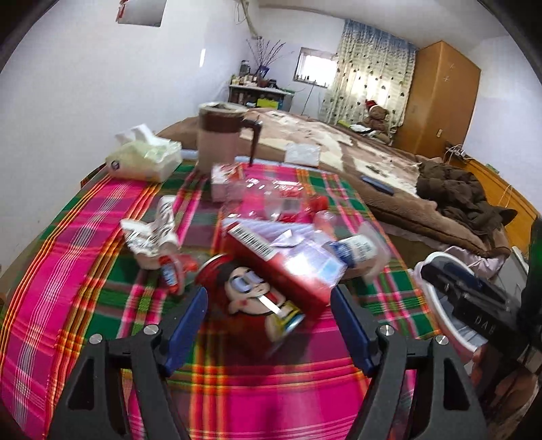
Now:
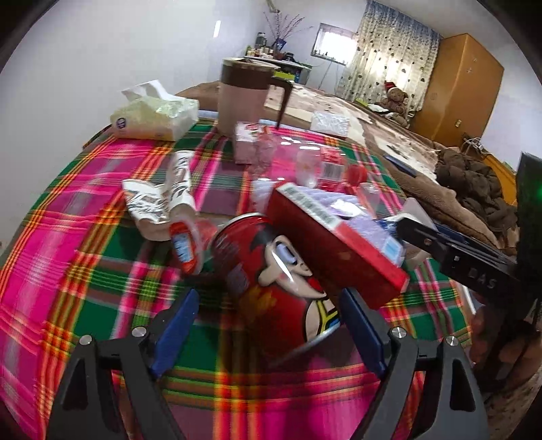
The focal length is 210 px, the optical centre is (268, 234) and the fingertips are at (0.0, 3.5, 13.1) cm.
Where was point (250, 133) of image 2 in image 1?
[224, 175]
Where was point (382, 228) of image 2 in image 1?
[330, 250]
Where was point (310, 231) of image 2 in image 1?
[257, 260]
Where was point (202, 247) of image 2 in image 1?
[183, 275]
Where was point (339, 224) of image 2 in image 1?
[275, 255]
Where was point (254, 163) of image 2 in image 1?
[227, 202]
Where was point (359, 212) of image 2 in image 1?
[301, 240]
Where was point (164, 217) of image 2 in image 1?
[155, 251]
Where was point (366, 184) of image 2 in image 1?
[322, 212]
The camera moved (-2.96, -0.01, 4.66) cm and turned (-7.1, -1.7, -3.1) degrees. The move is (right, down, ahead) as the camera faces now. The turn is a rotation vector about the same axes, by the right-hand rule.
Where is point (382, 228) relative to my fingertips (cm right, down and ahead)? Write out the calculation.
Match in image 1: (330, 250)
Lens distortion: too large to triangulate
Depth ≈ 15.0 cm
Right of the camera ≈ 9.2 cm
Down from the camera ≈ -0.5 cm
From the fingertips = (right, down, depth) - fingertips = (9.2, -0.5, 15.0) - (0.0, 3.5, 13.1) = (9.2, -4.0, 1.9) cm
Between the fingers? no
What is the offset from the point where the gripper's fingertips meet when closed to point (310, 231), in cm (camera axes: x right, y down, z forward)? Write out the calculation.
Match in image 1: (257, 260)
Lens distortion: small
Corrected for the turn = (257, 260) rotated by (7.1, 1.7, 3.1) degrees = (263, 233)
Parallax in x = 263 - 310 = -47 px
Pixels from centre = 263 - 268 = -5 px
Depth = (focal length × move right - pixels from centre × move ahead) / parallax = (210 × (-2.96) - (-5) × 4.66) / (-47) = (-621.6 - (-23.3)) / (-47) = -598.3 / (-47) = 12.7 cm
Right of the camera = (x - centre x) × depth / focal length = (310 - 268) × 12.7 / 210 = 2.5 cm
Down from the camera = (y - centre y) × depth / focal length = (231 - 234) × 12.7 / 210 = -0.2 cm
From the fingertips = (right, down, depth) - fingertips = (2.5, -0.2, 12.7) - (0.0, 3.5, 13.1) = (2.5, -3.7, -0.4) cm
Between the fingers? no
